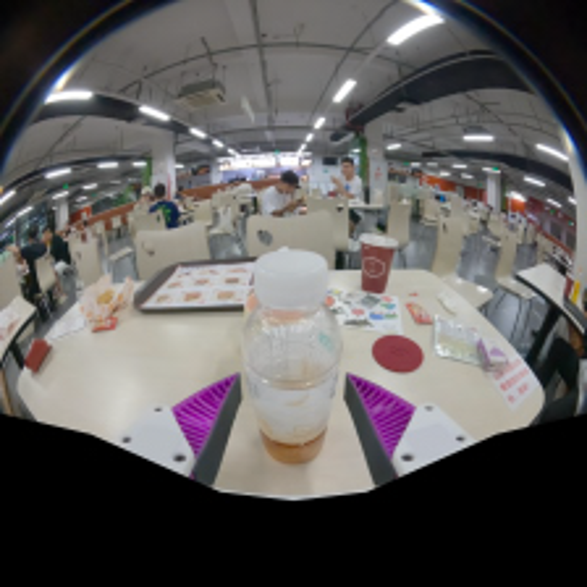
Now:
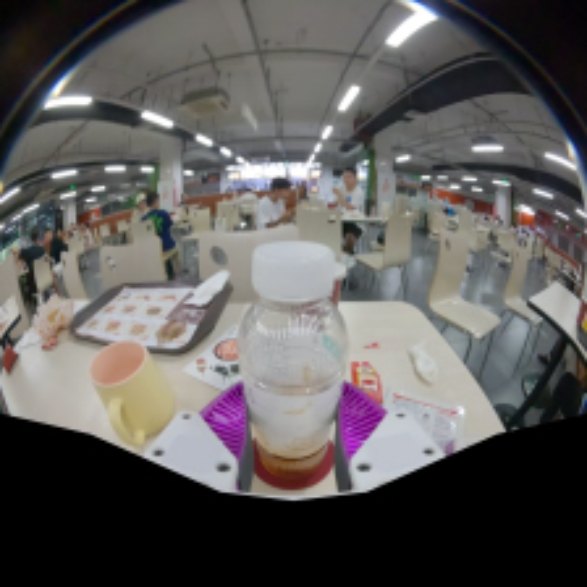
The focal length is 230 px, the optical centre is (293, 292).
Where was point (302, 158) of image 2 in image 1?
[292, 148]
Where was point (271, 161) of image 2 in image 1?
[261, 151]
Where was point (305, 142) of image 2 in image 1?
[295, 132]
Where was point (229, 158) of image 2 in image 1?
[220, 150]
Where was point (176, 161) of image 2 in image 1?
[169, 154]
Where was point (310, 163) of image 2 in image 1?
[300, 153]
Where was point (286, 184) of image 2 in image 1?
[290, 174]
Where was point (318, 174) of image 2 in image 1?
[308, 163]
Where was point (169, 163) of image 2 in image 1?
[161, 157]
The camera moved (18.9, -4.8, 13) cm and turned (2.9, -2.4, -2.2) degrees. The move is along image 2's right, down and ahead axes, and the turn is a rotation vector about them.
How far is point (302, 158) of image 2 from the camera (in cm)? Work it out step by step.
In image 1: (292, 148)
Lens distortion: too large to triangulate
Depth by eye ≈ 701.0 cm
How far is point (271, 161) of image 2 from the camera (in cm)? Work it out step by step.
In image 1: (261, 151)
Lens distortion: too large to triangulate
Depth by eye ≈ 695.2 cm
